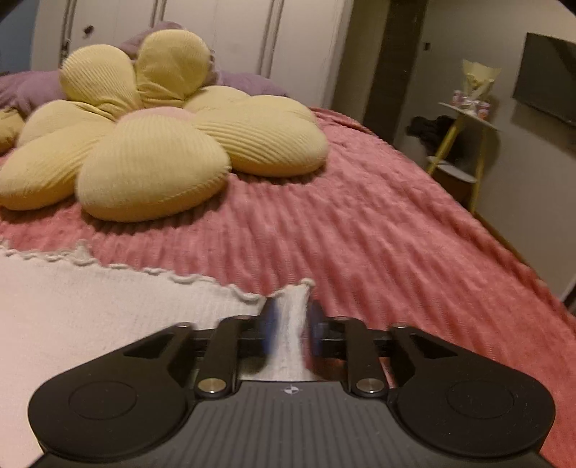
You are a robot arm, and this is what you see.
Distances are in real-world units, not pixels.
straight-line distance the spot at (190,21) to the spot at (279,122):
174.6cm
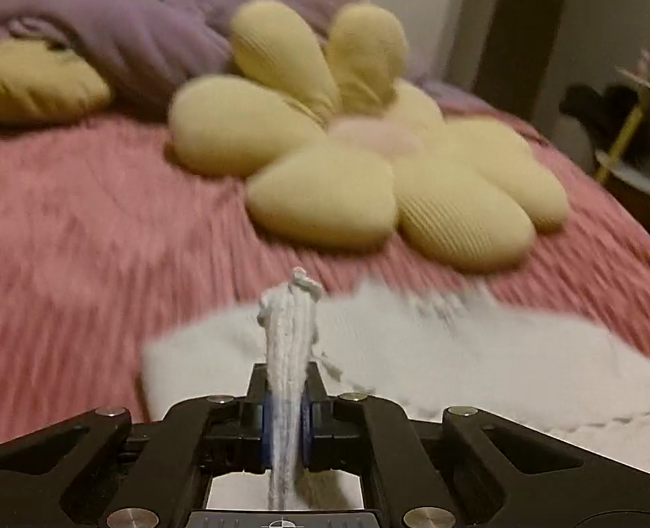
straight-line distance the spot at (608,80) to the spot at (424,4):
122.4cm
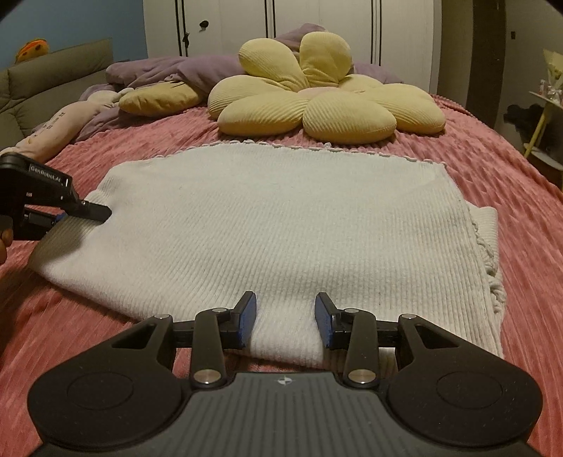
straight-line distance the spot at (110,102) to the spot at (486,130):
122.7cm
